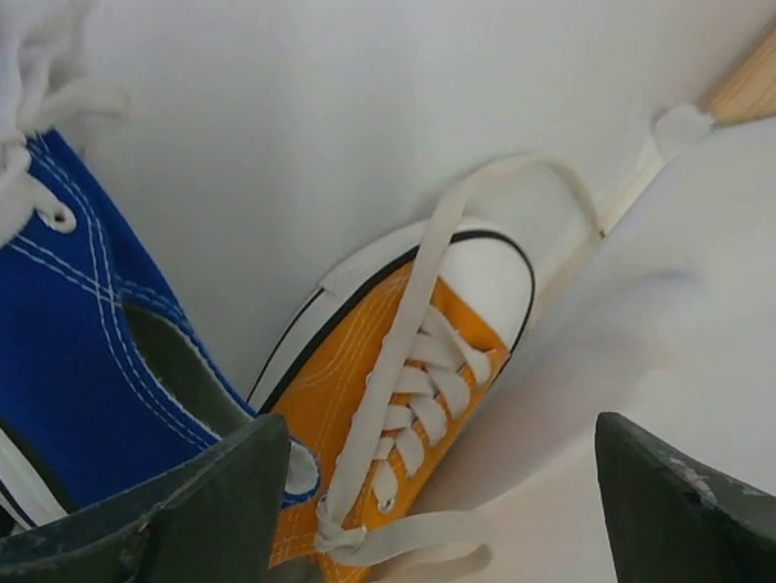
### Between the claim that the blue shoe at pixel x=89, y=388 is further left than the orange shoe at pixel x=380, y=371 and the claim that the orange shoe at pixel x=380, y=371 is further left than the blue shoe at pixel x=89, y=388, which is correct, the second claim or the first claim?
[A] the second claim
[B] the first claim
B

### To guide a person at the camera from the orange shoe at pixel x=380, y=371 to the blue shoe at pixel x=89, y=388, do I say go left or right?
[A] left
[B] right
A

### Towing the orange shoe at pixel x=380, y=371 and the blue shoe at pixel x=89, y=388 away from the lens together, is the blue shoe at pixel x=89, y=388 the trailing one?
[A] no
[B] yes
B

